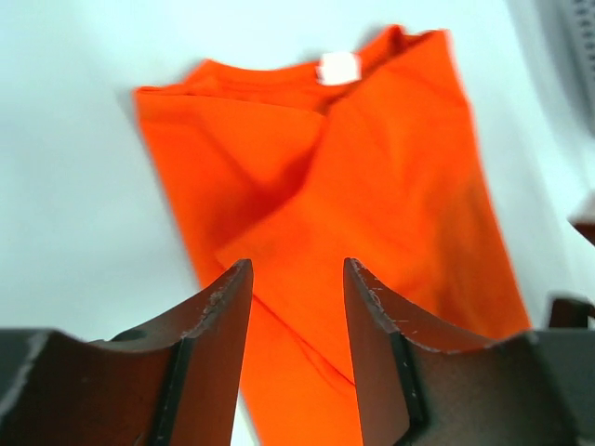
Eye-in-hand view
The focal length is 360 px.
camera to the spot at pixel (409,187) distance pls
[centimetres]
Its depth is about 23.3 cm.
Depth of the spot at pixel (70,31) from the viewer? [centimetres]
Maybe 17.6 cm.
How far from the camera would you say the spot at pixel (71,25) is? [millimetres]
The depth is 176 mm.
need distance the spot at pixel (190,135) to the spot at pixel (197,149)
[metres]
roughly 0.008 m
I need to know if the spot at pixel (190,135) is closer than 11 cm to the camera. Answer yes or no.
no
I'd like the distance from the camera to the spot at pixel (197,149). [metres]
0.184 m, roughly.
